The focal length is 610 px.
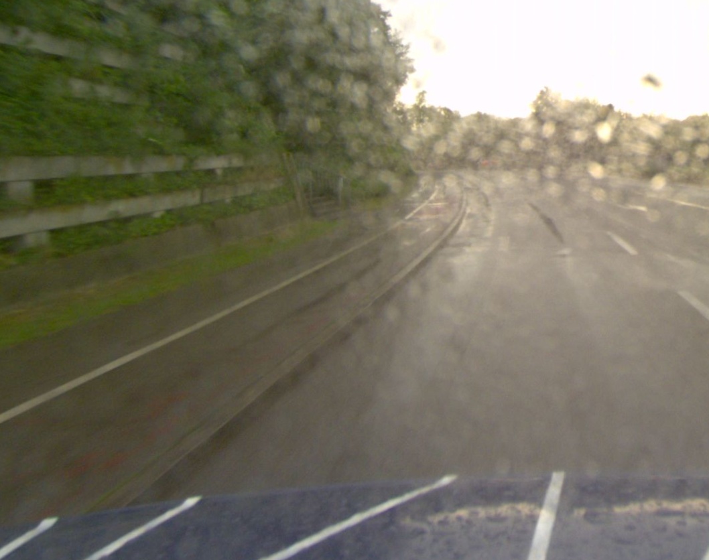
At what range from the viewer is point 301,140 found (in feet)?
91.8

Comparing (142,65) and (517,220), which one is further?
(517,220)

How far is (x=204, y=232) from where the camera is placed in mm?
11661

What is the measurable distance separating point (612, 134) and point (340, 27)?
38.5 metres

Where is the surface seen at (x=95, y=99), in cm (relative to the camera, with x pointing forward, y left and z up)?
(1038, 357, 273)

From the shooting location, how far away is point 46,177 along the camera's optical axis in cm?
871

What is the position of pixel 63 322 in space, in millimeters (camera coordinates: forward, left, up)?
(7800, 2746, -337)

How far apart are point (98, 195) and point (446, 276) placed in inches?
187

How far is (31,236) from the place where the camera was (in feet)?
27.4

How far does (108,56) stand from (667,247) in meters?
9.38

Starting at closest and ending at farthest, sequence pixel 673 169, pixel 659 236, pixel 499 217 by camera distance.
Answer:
pixel 659 236 → pixel 499 217 → pixel 673 169

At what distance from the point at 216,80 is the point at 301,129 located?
14.3m

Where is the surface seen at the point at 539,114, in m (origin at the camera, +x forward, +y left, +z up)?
(63.02, -19.72, 17.64)

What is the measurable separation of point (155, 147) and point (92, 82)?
128cm

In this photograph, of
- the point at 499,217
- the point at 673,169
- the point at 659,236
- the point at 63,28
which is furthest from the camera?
the point at 673,169

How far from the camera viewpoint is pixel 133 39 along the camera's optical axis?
36.6ft

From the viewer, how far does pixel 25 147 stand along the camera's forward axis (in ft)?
28.2

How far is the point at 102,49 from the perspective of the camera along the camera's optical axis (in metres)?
10.5

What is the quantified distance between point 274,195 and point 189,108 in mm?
3419

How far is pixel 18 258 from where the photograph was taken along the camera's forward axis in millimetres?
8343

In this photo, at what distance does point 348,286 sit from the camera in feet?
28.6

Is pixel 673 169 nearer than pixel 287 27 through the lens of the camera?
No
